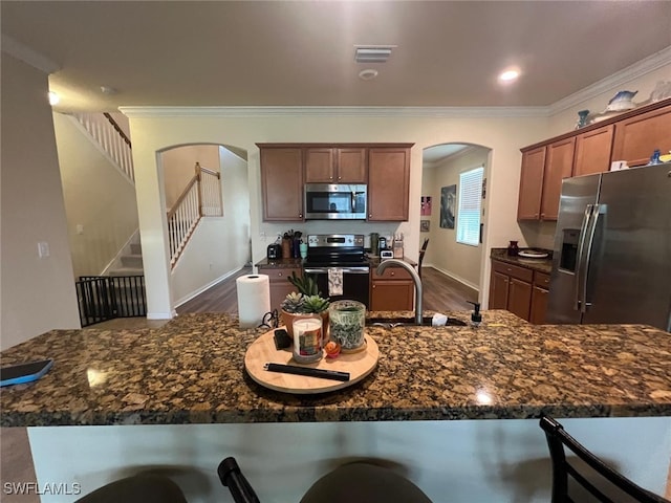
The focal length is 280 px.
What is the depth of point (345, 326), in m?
0.90
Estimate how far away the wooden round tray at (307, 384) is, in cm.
82.2
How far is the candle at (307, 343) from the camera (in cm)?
84.1
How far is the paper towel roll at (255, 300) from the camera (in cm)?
119.1
